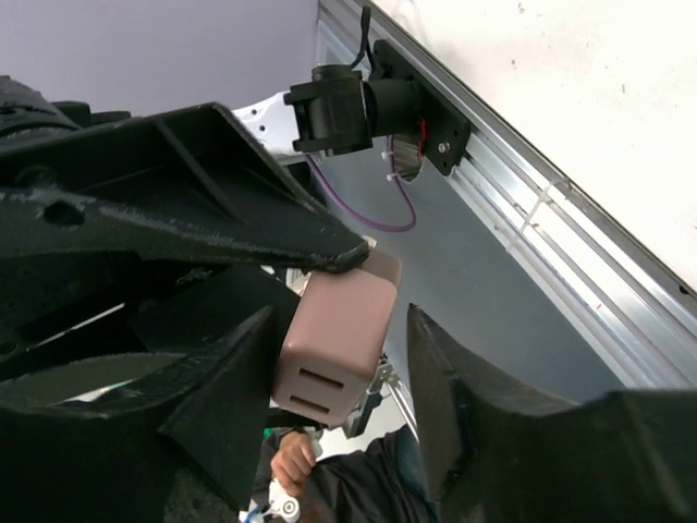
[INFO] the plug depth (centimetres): 11.1
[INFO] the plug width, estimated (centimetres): 2.5
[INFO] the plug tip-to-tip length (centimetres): 5.2
